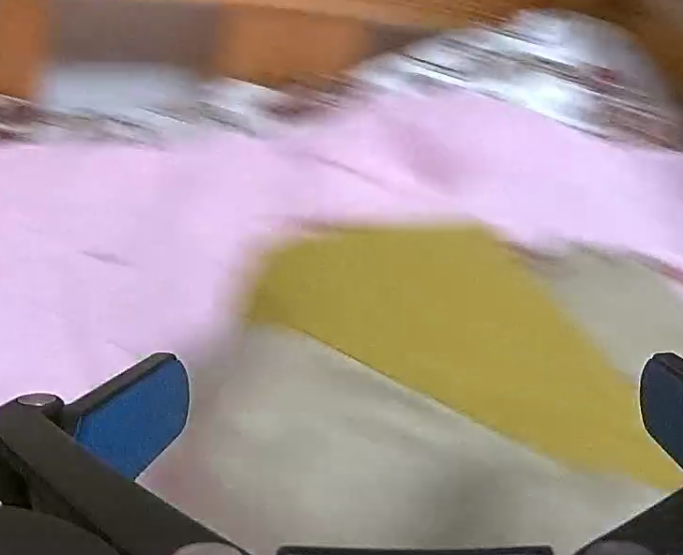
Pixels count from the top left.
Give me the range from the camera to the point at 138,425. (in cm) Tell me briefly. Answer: The distance from the camera to the point at 138,425 is 12.1 centimetres.
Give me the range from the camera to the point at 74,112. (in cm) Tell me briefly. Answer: The distance from the camera to the point at 74,112 is 50.3 centimetres.
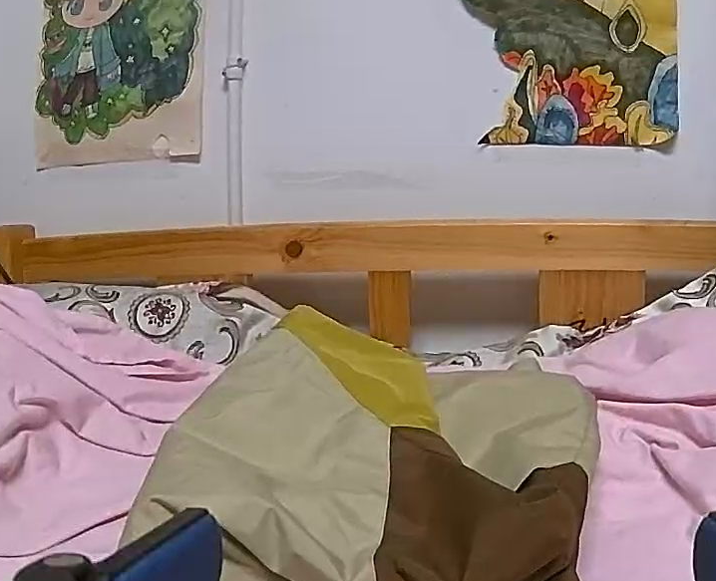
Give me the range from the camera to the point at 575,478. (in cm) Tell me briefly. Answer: The distance from the camera to the point at 575,478 is 41.8 centimetres.
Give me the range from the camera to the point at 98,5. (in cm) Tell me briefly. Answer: The distance from the camera to the point at 98,5 is 92.2 centimetres.
